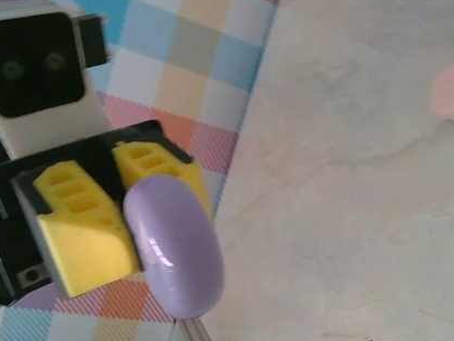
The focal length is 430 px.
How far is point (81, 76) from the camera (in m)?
0.195
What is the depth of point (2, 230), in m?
0.198
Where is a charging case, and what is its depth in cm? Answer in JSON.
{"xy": [174, 243], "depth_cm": 13.3}
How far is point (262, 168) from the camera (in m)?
0.699
